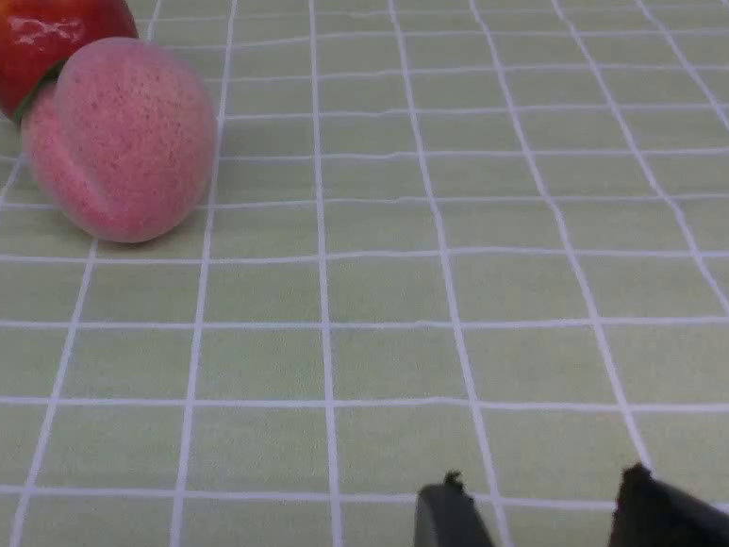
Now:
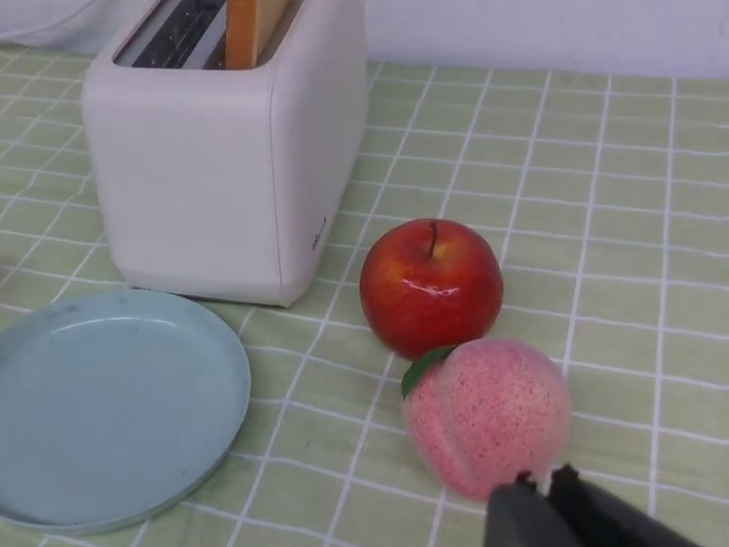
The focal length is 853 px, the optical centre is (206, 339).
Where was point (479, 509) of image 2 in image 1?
[137, 259]
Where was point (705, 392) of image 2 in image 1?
[364, 119]
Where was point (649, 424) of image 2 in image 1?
[311, 154]
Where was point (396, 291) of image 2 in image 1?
[6, 29]
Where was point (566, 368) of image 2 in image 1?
[222, 122]
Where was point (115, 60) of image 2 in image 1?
out of view
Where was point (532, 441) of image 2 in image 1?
[169, 139]
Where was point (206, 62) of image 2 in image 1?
out of view
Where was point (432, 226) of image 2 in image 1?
out of view
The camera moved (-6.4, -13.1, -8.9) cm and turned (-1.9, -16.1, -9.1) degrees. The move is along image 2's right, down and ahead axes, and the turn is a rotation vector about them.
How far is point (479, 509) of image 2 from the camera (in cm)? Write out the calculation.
Same point in image 1: (137, 259)
Lens distortion: small
Corrected for the turn = (137, 259) rotated by (1.9, 16.1, 9.1) degrees = (395, 238)
Parallax in y = 238 - 509 = -271 px
Pixels from centre = 238 - 339 = -101 px
Depth = (focal length * move down - pixels from centre * move ahead) / parallax = (853 * (-13.1) - (-101) * (-8.9)) / (-271) = (-11174.3 - 898.9) / (-271) = -12073.2 / (-271) = 44.6 cm
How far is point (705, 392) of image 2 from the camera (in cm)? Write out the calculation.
Same point in image 1: (364, 119)
Lens distortion: small
Corrected for the turn = (364, 119) rotated by (1.9, 16.1, 9.1) degrees = (676, 115)
Parallax in y = 115 - 392 = -277 px
Pixels from centre = 115 - 339 = -224 px
Depth = (focal length * move down - pixels from centre * move ahead) / parallax = (853 * (-13.1) - (-224) * (-8.9)) / (-277) = (-11174.3 - 1993.6) / (-277) = -13167.9 / (-277) = 47.5 cm
